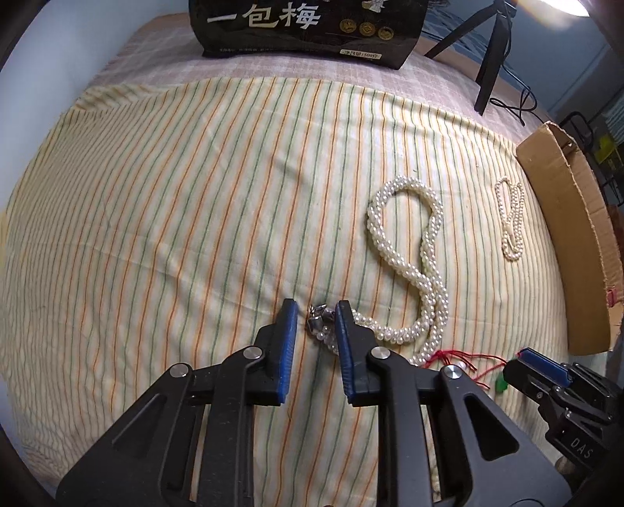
(1) what is distance of the striped cloth at [175, 214] to the camera
Options: 2 inches | 5 inches | 10 inches | 22 inches
Solution: 5 inches
(2) what is distance of the spot at pixel [251, 286] to the camera
Options: 9 inches | 5 inches | 18 inches | 34 inches
Solution: 5 inches
(3) what is distance of the spot at pixel [352, 125] to the camera
Options: 15 inches | 22 inches | 10 inches | 6 inches
Solution: 6 inches
